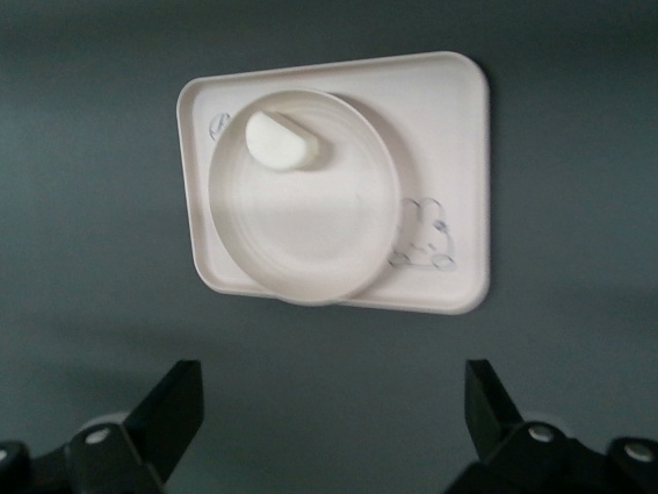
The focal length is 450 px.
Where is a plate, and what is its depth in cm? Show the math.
Location: (311, 231)
Edge pixels: (304, 90), (304, 302)
Size in pixels = 302 - 90 = 212 px
True size ≈ 19.9 cm
Distance from the camera = focal length · true size / size in pixels = 450 · 19.9 / 212 = 42.2 cm
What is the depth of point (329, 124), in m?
0.41
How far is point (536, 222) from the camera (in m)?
0.36
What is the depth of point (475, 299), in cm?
38.8
